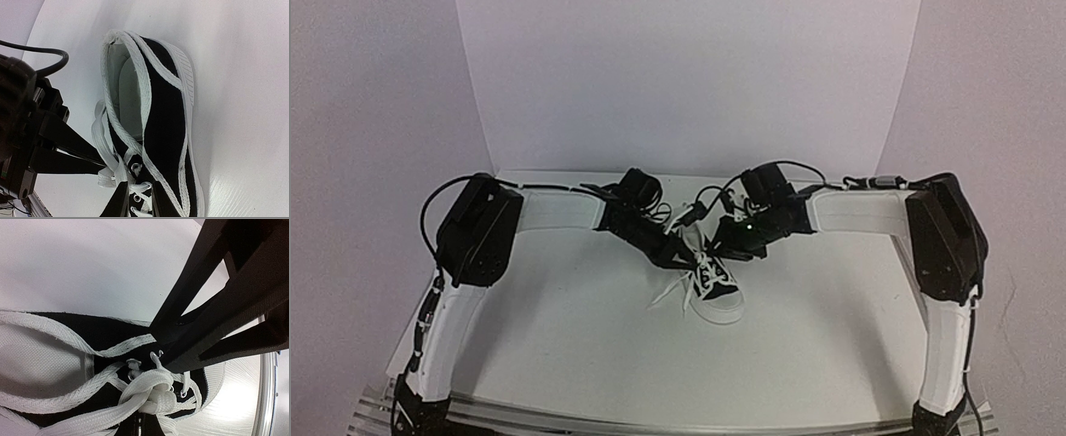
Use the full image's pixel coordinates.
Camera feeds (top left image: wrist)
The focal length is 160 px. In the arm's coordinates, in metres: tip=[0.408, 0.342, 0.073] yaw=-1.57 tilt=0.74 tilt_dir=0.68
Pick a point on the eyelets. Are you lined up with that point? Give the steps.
Eyelets: pixel (135, 168)
Where the gripper would land, going straight down: (149, 181)
Error right in the image ≈ -0.015 m
Error up in the image ≈ 0.008 m
Image right, in the arm's axes = (cos(yaw), sin(yaw)) = (cos(-1.57), sin(-1.57)) = (0.001, -1.000)
Image up, in the arm's axes = (-sin(yaw), cos(yaw)) = (1.000, 0.001)
Move = error right · image right + error up · image up = -0.015 · (0.001, -1.000) + 0.008 · (1.000, 0.001) = (0.008, 0.015) m
Goal = tip + move = (0.408, 0.342) + (0.008, 0.015) = (0.416, 0.357) m
Length of the move = √(0.008² + 0.015²) = 0.017 m
Lined up (within 0.02 m)? 0.017 < 0.02, so yes
